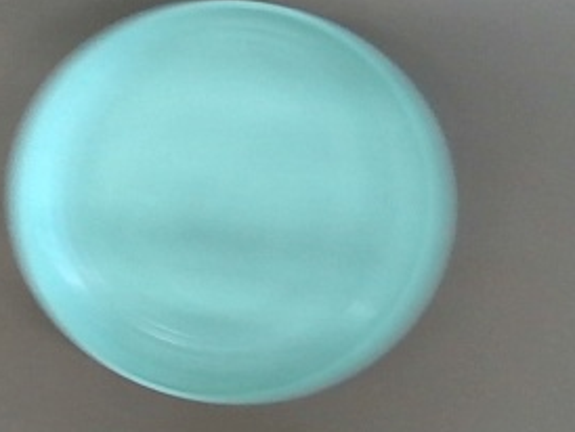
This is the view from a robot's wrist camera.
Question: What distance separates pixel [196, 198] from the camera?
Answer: 38.9 cm

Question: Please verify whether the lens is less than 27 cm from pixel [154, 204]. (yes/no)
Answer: no

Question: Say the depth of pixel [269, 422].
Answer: 44.2 cm

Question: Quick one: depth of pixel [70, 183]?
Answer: 38.0 cm

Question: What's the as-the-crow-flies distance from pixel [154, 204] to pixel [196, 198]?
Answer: 2.1 cm

